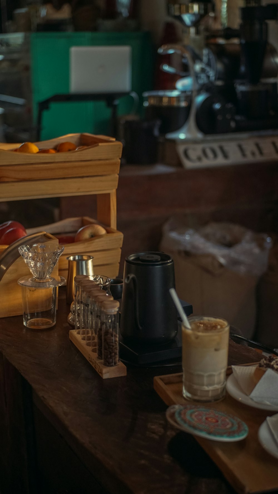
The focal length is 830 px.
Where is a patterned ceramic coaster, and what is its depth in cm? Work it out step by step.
Pixel: (211, 423)
Opposite edges: (175, 414), (248, 433)
Apparent size = sqrt((248 - 175)^2 + (433 - 414)^2) = 75 px
True size: about 11.3 cm
Distance = focal length * true size / apparent size = 830 * 11.3 / 75 = 125.1 cm
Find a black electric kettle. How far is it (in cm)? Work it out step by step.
Pixel: (148, 298)
Opposite edges: (148, 252), (148, 342)
Apparent size = 342 - 252 = 90 px
True size: about 16.1 cm
Distance = focal length * true size / apparent size = 830 * 16.1 / 90 = 148.5 cm
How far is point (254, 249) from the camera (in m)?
3.047
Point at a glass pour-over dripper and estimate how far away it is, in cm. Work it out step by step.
Pixel: (41, 285)
Opposite edges: (38, 328), (41, 243)
Apparent size = sqrt((41 - 38)^2 + (328 - 243)^2) = 85 px
True size: about 16.9 cm
Distance = focal length * true size / apparent size = 830 * 16.9 / 85 = 165.0 cm
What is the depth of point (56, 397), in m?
1.393
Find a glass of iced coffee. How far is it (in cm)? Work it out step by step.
Pixel: (205, 358)
Opposite edges: (203, 401), (207, 316)
Apparent size = sqrt((207 - 203)^2 + (401 - 316)^2) = 85 px
True size: about 13.6 cm
Distance = focal length * true size / apparent size = 830 * 13.6 / 85 = 132.8 cm
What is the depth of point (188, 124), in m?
3.413
